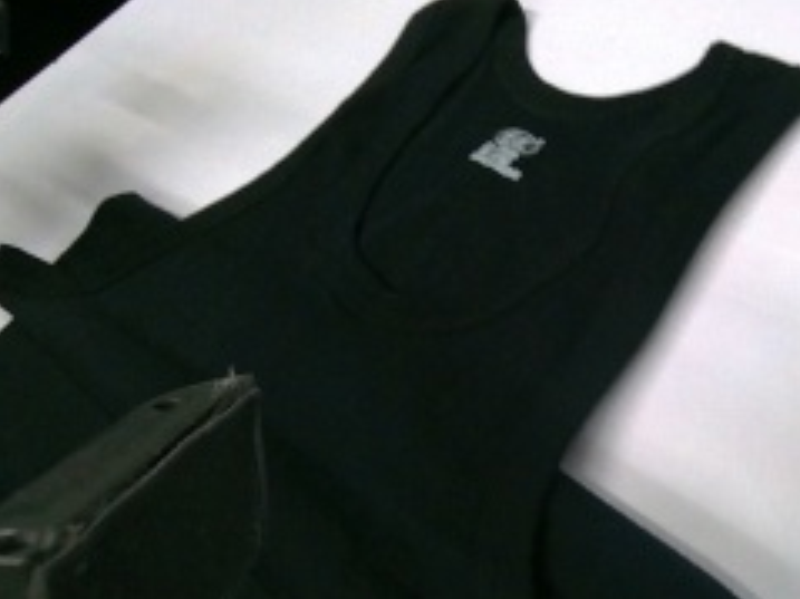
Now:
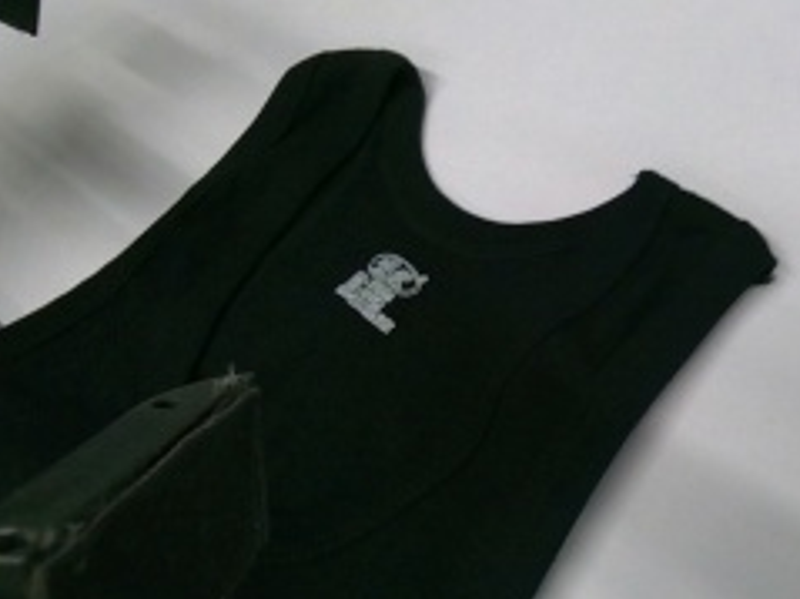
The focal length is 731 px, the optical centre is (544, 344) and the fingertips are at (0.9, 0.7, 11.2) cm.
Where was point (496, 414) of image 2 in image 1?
[611, 217]
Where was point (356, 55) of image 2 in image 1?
out of view
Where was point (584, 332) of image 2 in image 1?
[675, 155]
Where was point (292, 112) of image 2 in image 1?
[420, 42]
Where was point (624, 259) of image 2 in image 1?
[703, 103]
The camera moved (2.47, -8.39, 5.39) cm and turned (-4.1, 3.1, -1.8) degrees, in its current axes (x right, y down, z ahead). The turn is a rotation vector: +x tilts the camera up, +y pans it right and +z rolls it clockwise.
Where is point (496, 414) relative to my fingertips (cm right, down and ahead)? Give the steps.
Match in image 1: (611, 217)
Lens distortion: small
With the camera's turn undone = (611, 217) rotated by (4.1, -3.1, 1.8) degrees = (577, 164)
Parallax in y = 164 - 414 = -250 px
Pixels from centre = 164 - 344 = -180 px
Depth = (focal length * move down - pixels from centre * move ahead) / parallax = (731 * (-8.39) - (-180) * 5.39) / (-250) = (-6133.09 - (-970.2)) / (-250) = -5162.89 / (-250) = 20.7 cm
Right of the camera = (x - centre x) * depth / focal length = (496 - 544) * 20.7 / 731 = -1.4 cm
Down from the camera = (y - centre y) * depth / focal length = (414 - 344) * 20.7 / 731 = 2.0 cm
Offset = (right, down, depth) - fingertips = (-1.4, 2.0, 20.7) - (0.9, 0.7, 11.2) = (-2.3, 1.3, 9.5) cm
Between the fingers? no
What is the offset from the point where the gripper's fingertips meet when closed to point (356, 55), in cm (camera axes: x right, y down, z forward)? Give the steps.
Match in image 1: out of view, so can't triangulate
Depth: about 29.7 cm
Right of the camera = (x - centre x) * depth / focal length = (356 - 544) * 29.7 / 731 = -7.6 cm
Down from the camera = (y - centre y) * depth / focal length = (55 - 344) * 29.7 / 731 = -11.7 cm
Offset = (right, down, depth) - fingertips = (-7.6, -11.7, 29.7) - (0.9, 0.7, 11.2) = (-8.5, -12.4, 18.5) cm
Between the fingers? no
